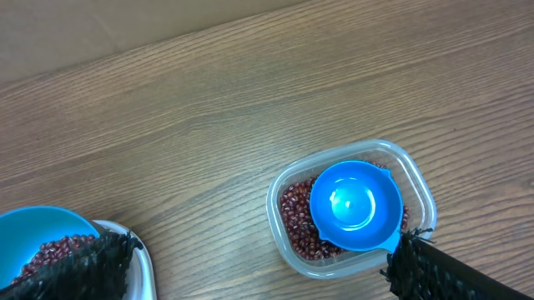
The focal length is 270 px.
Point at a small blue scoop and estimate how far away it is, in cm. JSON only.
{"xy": [355, 204], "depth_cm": 29.0}
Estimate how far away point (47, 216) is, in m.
0.264
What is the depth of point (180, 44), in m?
0.435
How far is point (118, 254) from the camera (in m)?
0.086
